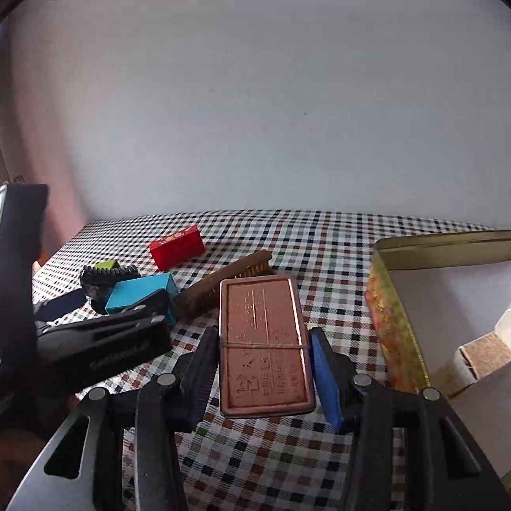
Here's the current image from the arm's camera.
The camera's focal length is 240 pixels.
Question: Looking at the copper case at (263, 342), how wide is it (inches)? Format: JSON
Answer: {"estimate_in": 1.7}

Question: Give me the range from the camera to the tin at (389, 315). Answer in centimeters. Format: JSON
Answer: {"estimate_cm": 15.0}

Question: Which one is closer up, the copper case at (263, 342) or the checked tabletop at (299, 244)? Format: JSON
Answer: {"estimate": "copper case"}

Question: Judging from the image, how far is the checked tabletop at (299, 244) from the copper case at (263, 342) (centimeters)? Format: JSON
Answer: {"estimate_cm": 18.9}

